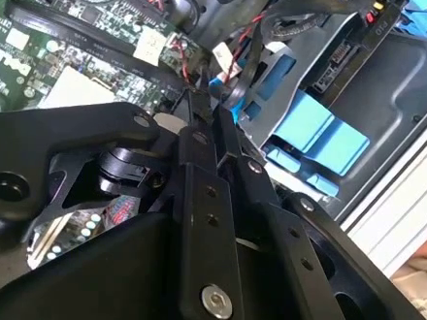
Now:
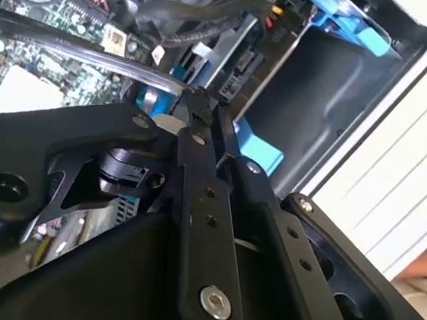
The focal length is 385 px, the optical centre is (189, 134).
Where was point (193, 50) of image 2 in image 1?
[266, 46]
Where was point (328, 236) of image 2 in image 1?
on the gripper
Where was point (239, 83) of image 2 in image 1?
[333, 75]
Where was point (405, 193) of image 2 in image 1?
[419, 178]
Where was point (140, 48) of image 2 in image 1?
[190, 46]
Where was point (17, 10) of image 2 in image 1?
[71, 10]
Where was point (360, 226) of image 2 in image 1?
[379, 211]
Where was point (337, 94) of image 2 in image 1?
[402, 84]
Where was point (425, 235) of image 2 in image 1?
out of view
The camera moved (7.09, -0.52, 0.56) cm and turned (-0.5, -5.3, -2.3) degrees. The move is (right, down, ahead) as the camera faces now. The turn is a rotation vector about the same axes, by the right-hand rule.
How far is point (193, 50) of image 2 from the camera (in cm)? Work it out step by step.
Match in image 1: (266, 46)
Lens distortion: small
Corrected for the turn = (266, 46) rotated by (0.5, 5.3, 2.3) degrees = (308, 44)
Disparity in x = 308 − 193 = 115 px
Pixels from centre = 308 − 189 = 119 px
Depth = (focal length × move right − pixels from centre × move ahead) ÷ disparity = (385 × 7.09 − 119 × 0.56) ÷ 115 = (2729.65 − 66.64) ÷ 115 = 2663.01 ÷ 115 = 23.2 cm
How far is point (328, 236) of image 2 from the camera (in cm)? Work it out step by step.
Match in image 1: it moves with the camera, so can't triangulate
Depth by eye ≈ 10.5 cm
